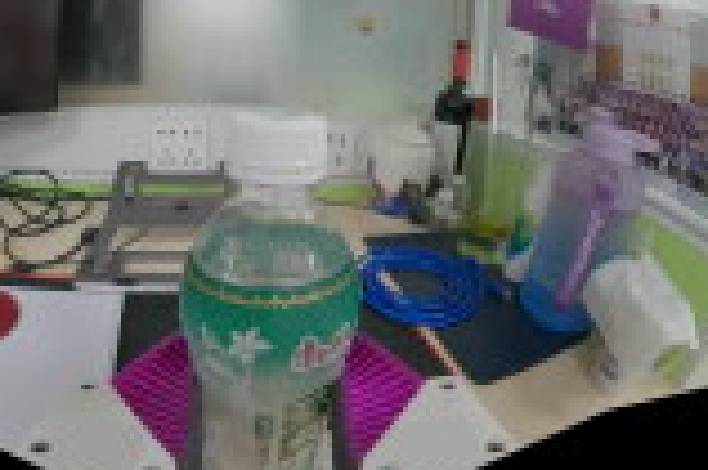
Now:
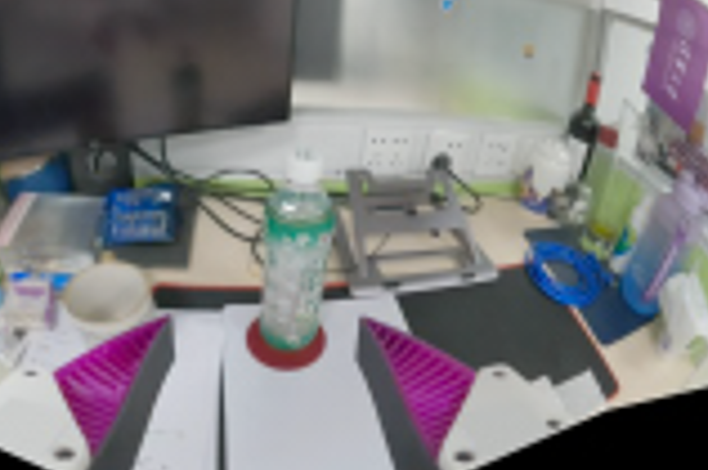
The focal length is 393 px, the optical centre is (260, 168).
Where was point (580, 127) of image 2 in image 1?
[447, 108]
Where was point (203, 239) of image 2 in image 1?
out of view
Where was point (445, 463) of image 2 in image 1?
on the gripper
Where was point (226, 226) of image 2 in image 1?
[1, 220]
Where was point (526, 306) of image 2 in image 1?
hidden
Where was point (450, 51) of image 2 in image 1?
[254, 29]
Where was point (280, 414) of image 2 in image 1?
out of view
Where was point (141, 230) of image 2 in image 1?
out of view
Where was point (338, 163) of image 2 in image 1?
[127, 162]
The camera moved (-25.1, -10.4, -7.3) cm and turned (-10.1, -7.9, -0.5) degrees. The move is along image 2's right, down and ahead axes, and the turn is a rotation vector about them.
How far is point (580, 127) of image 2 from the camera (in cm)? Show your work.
Same point in image 1: (447, 108)
Lens distortion: too large to triangulate
Depth by eye ≈ 56.2 cm
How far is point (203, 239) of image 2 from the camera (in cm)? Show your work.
Same point in image 1: out of view, so can't triangulate
Depth by eye ≈ 57.3 cm
